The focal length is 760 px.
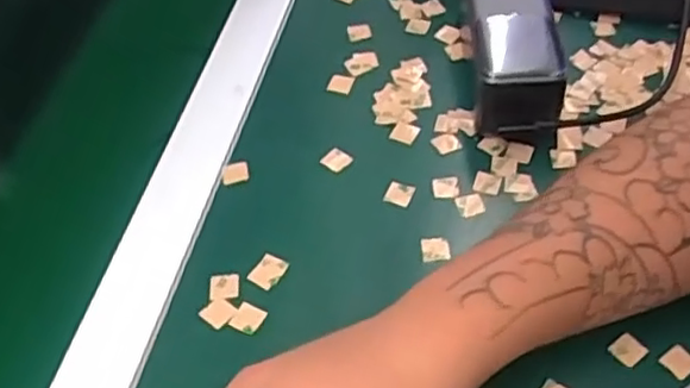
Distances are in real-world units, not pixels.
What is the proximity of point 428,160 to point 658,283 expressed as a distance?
171 millimetres

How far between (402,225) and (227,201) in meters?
0.103

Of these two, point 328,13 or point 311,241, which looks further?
point 328,13

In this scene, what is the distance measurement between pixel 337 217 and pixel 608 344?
17.2cm

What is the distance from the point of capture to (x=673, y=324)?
1.239ft

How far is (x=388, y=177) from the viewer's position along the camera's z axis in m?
0.469

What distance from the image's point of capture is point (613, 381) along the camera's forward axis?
0.372 meters

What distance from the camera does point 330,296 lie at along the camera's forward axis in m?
0.422

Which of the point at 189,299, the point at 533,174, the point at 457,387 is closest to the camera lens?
the point at 457,387

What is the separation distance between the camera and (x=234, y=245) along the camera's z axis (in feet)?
1.437

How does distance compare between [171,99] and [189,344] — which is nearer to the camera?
[189,344]

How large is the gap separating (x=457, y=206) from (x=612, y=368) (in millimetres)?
132

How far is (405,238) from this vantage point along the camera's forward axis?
1.451ft

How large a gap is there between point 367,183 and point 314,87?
0.090 meters

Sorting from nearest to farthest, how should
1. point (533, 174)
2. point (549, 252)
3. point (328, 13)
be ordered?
point (549, 252), point (533, 174), point (328, 13)

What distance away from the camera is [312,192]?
0.469m

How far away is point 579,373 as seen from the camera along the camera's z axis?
0.375 metres

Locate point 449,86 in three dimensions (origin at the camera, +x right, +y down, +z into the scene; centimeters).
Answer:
(7.1, -7.3, 52.1)

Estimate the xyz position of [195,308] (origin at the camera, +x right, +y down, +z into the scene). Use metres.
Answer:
(-0.079, 0.062, 0.416)

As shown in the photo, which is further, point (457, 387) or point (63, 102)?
point (63, 102)

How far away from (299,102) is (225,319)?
164 mm

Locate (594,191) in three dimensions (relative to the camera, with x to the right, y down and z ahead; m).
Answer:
(0.121, -0.002, 0.362)

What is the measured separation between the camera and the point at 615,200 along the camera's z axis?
1.166ft
